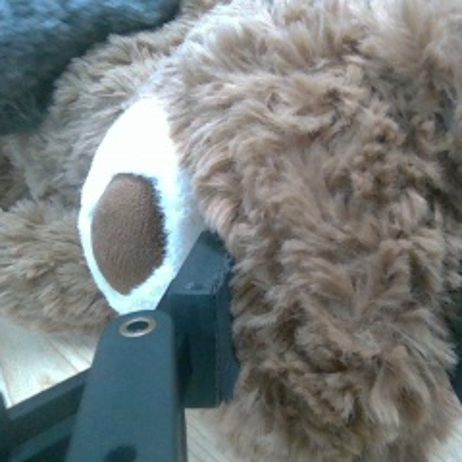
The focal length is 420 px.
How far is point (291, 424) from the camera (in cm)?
8.2
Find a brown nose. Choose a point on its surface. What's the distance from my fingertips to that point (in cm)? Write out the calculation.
Where the fingertips would meet: at (329, 255), depth ≈ 11.2 cm
Brown nose: at (128, 220), depth ≈ 9.4 cm
Ahead = object depth − fingertip depth = 9.4 − 11.2 = -1.8 cm
Right of the fingertips ≈ -4.7 cm
Down from the fingertips ≈ -0.9 cm
Straight-line distance = √(ahead² + right² + down²) = √((-1.8)² + (-4.7)² + (-0.9)²) = 5.1 cm
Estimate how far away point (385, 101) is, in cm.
7.5
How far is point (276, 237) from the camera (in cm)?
7.7
